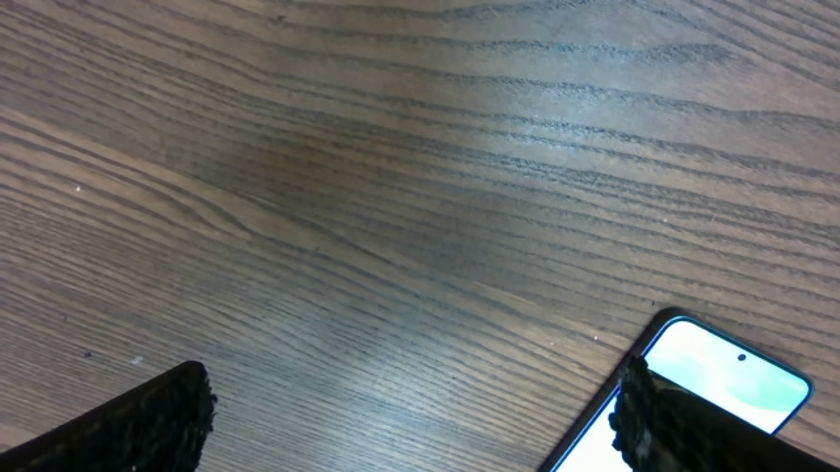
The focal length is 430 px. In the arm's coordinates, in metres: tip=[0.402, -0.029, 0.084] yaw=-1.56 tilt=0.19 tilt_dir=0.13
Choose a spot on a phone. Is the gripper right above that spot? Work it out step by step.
Phone: pixel (756, 387)
Spot straight below the gripper: (425, 261)
Gap right in the picture ≈ 0.144 m
Gap up in the picture ≈ -0.053 m
Picture right, in the arm's axes = (cos(yaw), sin(yaw)) = (cos(-1.56), sin(-1.56)) = (0.011, -1.000)
Picture up, in the arm's axes = (-sin(yaw), cos(yaw)) = (1.000, 0.011)
Move = gap right × picture right + gap up × picture up = 0.144 × (0.011, -1.000) + (-0.053) × (1.000, 0.011) = (-0.051, -0.145) m
Target = tip + move = (0.402, -0.029) + (-0.051, -0.145) = (0.351, -0.174) m
Length of the move = √((-0.051)² + (-0.145)²) = 0.154 m
Lined up (within 0.02 m)? 0.154 ≥ 0.02, so no
